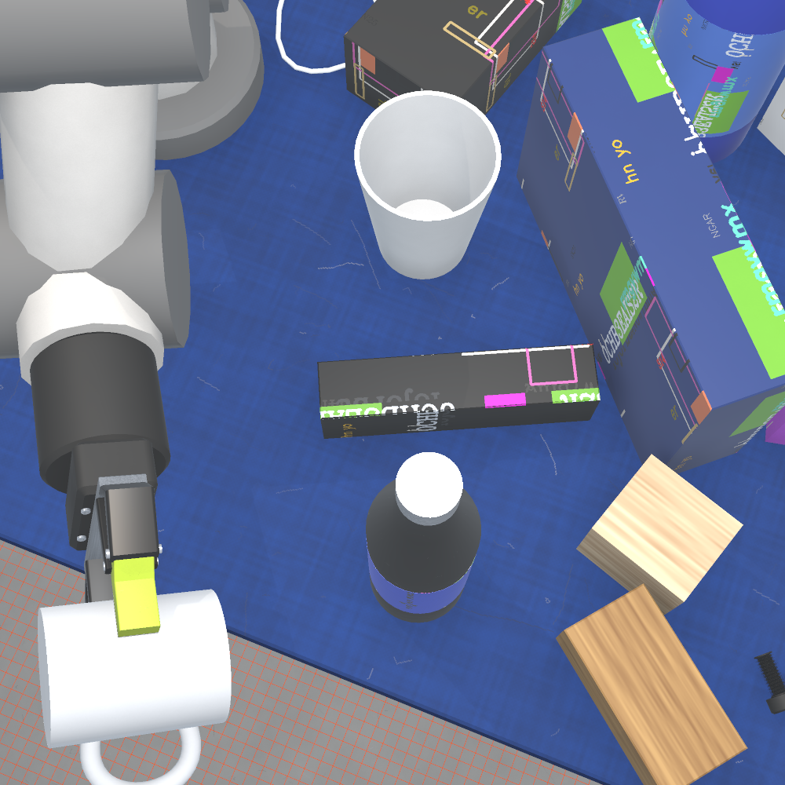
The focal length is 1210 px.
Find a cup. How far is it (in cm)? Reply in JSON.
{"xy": [426, 178], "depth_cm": 81.6}
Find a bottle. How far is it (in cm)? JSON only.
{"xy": [421, 539], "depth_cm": 58.0}
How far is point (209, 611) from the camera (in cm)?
60.4
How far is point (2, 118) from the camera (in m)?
0.63
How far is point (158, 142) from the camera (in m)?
0.82
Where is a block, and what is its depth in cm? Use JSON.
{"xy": [650, 691], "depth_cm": 69.9}
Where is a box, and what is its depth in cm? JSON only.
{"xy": [651, 250], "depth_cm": 66.0}
